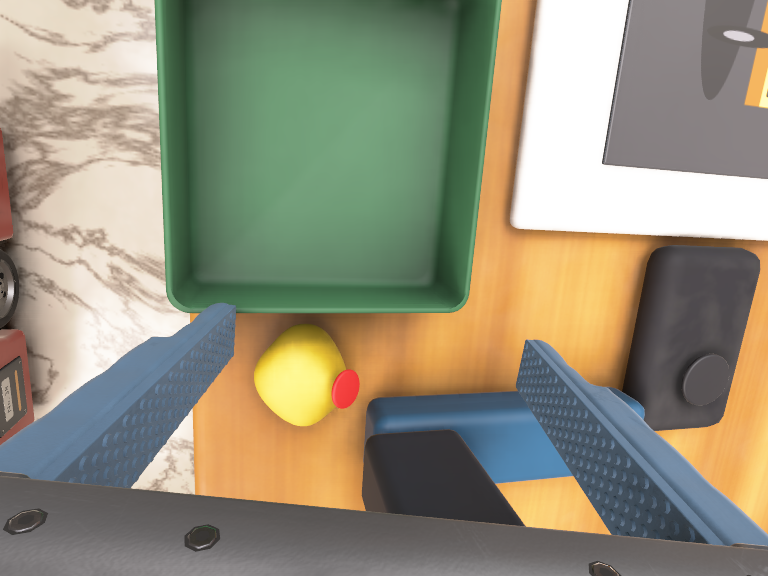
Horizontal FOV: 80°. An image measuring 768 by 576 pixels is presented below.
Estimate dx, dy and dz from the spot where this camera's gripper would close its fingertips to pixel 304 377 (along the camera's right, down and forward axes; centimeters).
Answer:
(-3.8, 1.8, 2.1)

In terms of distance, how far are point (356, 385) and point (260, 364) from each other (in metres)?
0.050

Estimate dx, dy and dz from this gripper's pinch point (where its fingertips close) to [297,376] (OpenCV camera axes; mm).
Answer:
(-41, 17, 20)

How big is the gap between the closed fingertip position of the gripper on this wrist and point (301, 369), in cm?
4.6

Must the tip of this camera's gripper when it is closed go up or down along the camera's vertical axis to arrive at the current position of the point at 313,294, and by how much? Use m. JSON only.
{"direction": "up", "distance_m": 0.023}

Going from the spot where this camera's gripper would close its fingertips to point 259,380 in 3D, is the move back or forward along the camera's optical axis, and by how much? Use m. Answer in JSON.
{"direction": "forward", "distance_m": 0.024}

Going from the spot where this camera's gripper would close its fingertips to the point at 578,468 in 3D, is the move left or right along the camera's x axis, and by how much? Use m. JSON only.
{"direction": "right", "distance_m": 0.064}

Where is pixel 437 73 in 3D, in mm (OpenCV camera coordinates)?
(28, -114, 244)

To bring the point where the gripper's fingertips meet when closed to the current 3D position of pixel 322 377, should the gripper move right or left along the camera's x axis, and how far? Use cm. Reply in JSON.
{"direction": "left", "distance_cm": 2.9}

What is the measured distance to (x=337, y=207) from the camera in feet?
0.814

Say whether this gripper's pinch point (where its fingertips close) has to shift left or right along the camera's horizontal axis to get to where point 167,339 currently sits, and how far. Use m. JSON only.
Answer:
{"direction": "left", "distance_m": 0.071}

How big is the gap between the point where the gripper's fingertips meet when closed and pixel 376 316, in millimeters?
65

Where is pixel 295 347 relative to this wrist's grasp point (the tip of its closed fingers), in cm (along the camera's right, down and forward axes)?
(-4.2, 0.3, 2.1)

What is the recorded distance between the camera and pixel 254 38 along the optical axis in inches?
8.68

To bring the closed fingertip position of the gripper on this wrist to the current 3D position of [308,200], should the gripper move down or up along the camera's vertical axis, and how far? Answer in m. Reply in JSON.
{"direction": "up", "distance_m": 0.073}

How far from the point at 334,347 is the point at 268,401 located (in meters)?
0.044

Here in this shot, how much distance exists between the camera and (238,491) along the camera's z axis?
0.908 ft

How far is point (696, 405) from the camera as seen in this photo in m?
0.312

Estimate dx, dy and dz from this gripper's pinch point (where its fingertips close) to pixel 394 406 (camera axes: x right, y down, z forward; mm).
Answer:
(8, 42, 60)

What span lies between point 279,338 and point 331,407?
0.048 m
